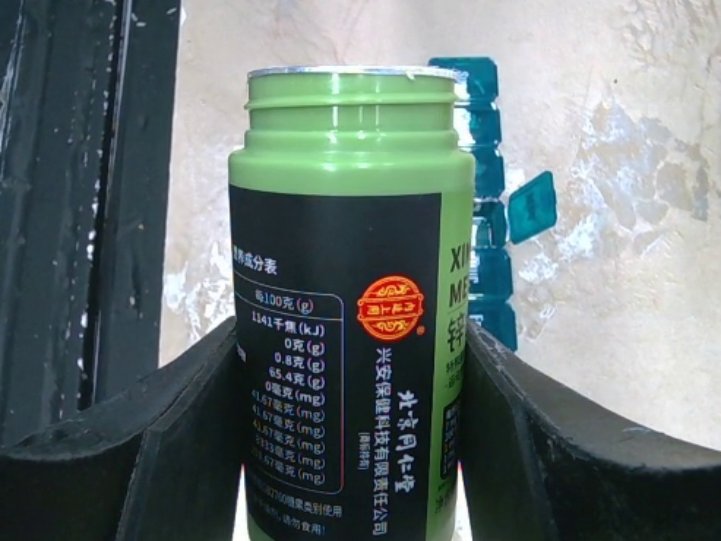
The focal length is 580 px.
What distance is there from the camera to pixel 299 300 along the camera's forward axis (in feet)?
0.332

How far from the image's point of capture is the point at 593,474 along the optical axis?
63 mm

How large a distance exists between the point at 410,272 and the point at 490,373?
2.5 centimetres

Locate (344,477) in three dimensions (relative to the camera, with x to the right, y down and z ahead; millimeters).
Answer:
(-3, 39, 108)

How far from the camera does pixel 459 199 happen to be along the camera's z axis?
10.5 centimetres

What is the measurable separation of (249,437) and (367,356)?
34 mm

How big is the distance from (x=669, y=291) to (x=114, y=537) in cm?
32.1

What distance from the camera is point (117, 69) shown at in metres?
0.360

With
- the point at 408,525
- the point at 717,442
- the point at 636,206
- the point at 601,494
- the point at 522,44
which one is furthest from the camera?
the point at 522,44

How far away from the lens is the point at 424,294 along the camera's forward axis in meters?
0.103

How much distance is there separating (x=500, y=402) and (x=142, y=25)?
0.365m

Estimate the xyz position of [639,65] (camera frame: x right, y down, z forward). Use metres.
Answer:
(0.173, -0.127, 0.351)

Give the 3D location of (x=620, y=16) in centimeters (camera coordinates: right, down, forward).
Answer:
(16.5, -16.1, 36.0)

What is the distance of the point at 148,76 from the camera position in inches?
14.16

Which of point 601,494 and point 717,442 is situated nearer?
point 601,494

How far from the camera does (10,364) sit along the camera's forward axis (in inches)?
12.24

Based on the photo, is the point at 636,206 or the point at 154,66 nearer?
the point at 636,206

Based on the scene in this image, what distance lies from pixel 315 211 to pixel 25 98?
337 mm

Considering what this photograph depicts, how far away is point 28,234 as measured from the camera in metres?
0.329

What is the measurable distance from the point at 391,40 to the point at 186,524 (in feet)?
1.089

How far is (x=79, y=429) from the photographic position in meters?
0.076

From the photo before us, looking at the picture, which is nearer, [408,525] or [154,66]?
[408,525]

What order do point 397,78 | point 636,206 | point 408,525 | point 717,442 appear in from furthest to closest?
point 636,206
point 717,442
point 408,525
point 397,78
